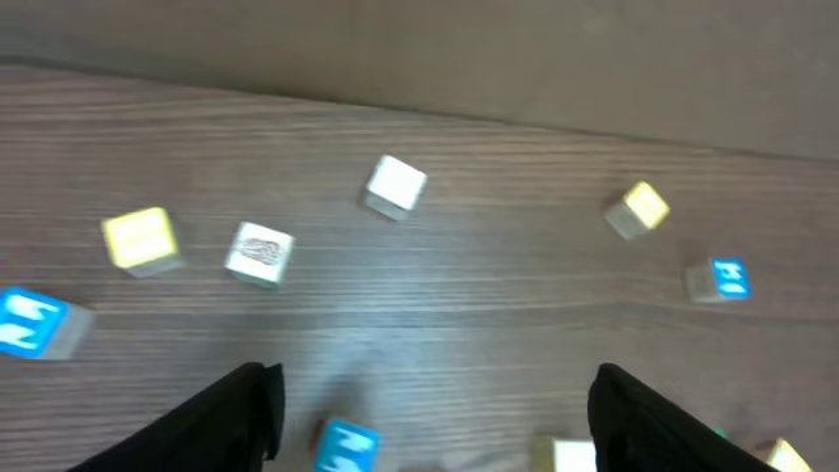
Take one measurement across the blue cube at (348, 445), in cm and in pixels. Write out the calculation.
Actual size ~ 3.3 cm
Edge pixels: (317, 445), (376, 445)
Size in the image = 376 - 317 = 59 px
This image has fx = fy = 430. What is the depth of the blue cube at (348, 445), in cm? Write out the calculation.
Distance = focal length * actual size / size in the image = 430 * 3.3 / 59 = 24.1 cm
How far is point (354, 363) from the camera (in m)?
0.283
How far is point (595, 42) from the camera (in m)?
0.280
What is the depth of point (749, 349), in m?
0.363
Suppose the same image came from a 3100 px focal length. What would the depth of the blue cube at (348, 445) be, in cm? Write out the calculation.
Distance = focal length * actual size / size in the image = 3100 * 3.3 / 59 = 173.4 cm
